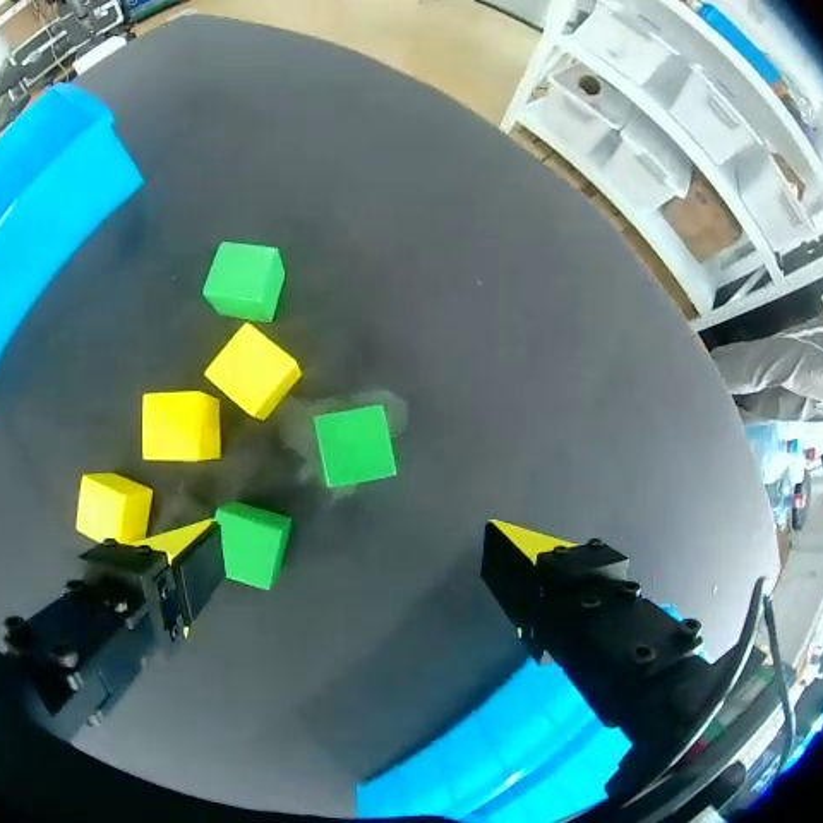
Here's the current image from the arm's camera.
Question: Does the yellow cube at column 249, row 369 come before or after the image centre in a right-to-left scan?
Answer: after

Question: If this photo were flipped left to right, which half would the yellow cube at column 249, row 369 appear in, right or left?
Answer: right

